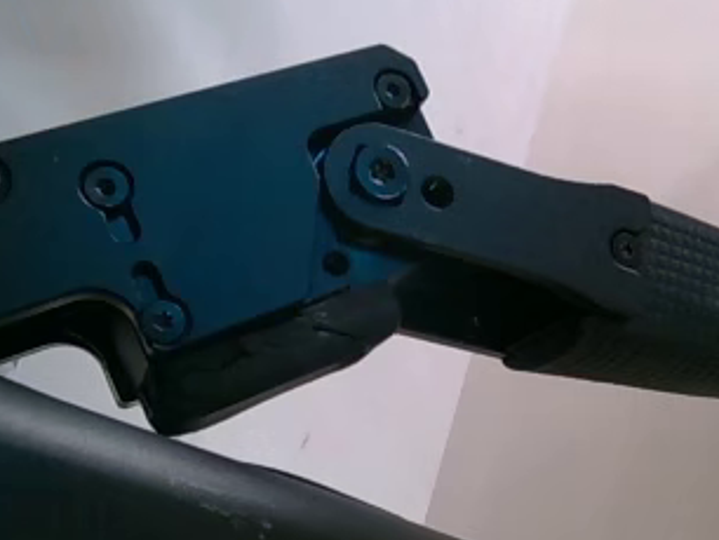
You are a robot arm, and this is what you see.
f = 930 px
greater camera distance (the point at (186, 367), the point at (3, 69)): the point at (3, 69)
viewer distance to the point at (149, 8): 11.1 inches
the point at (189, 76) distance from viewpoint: 11.6 inches
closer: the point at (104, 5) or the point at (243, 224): the point at (243, 224)
